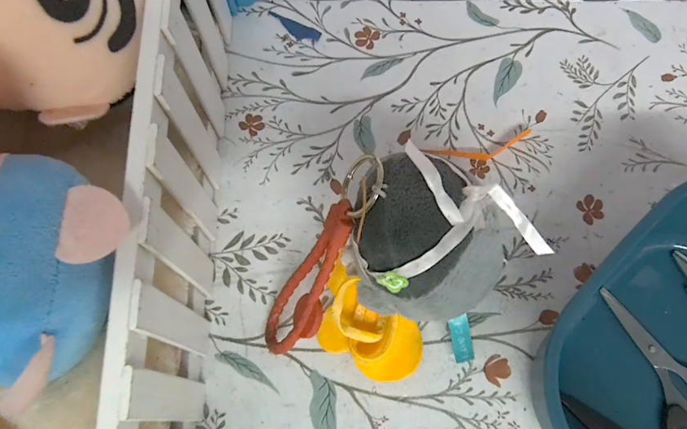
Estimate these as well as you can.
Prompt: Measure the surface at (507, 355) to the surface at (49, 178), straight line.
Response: 0.231 metres.

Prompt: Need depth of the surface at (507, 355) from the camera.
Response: 0.290 metres.

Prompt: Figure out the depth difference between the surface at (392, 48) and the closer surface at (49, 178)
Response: 0.138 metres.

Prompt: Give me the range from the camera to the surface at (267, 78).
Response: 0.353 metres.

